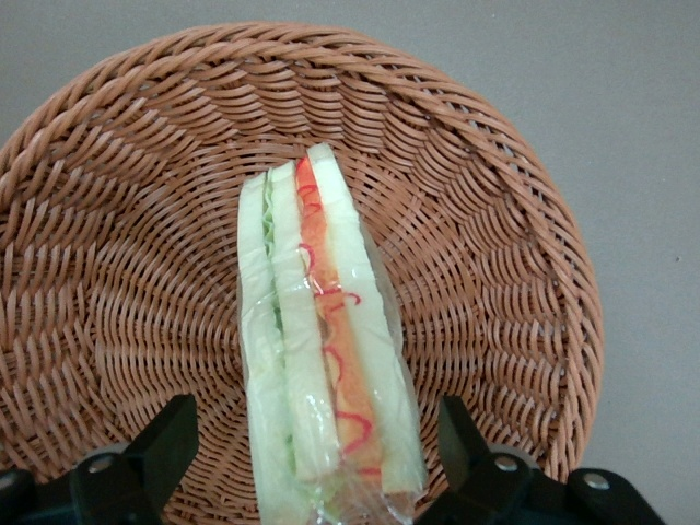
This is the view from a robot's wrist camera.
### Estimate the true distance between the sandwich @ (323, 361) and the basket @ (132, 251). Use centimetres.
Approx. 14.6 centimetres.

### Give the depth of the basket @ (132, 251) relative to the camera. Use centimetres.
Approx. 22.3 centimetres.

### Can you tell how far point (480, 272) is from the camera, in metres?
Approx. 0.222 metres.

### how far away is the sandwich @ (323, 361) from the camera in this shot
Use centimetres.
Approx. 13.1 centimetres.

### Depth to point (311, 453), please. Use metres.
Approx. 0.118 metres.

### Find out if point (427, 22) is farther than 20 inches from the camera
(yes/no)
No.

